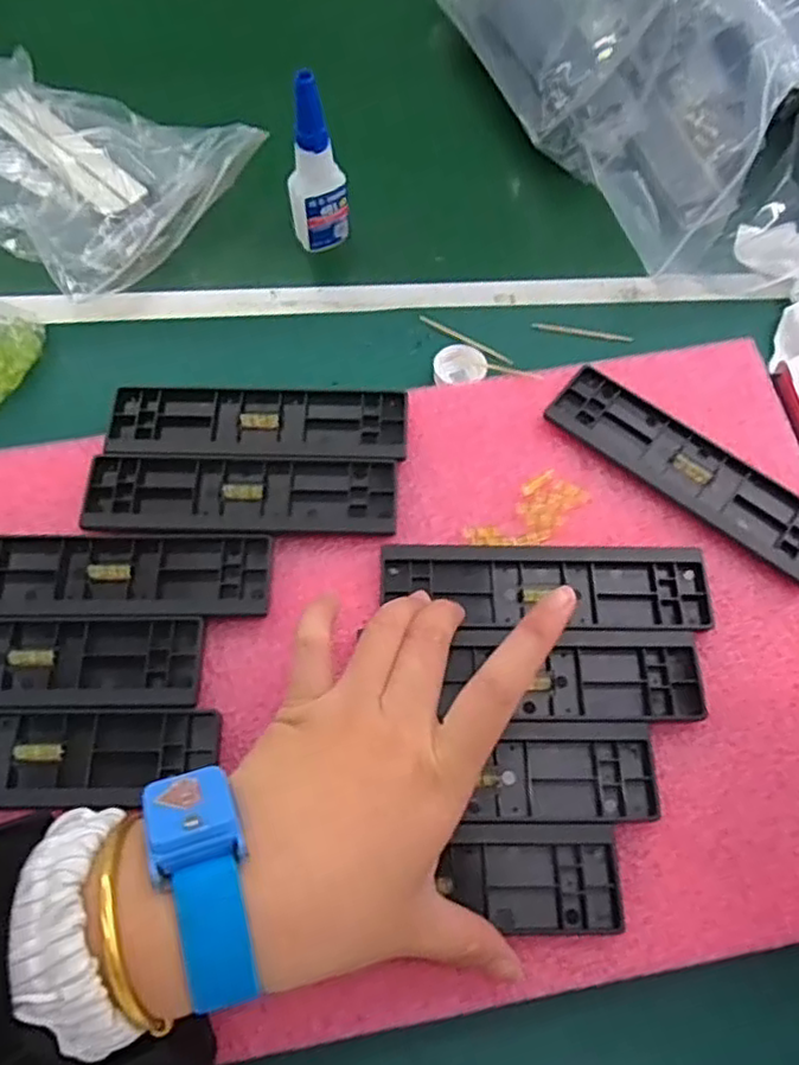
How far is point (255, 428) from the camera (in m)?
0.392
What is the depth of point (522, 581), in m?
0.355
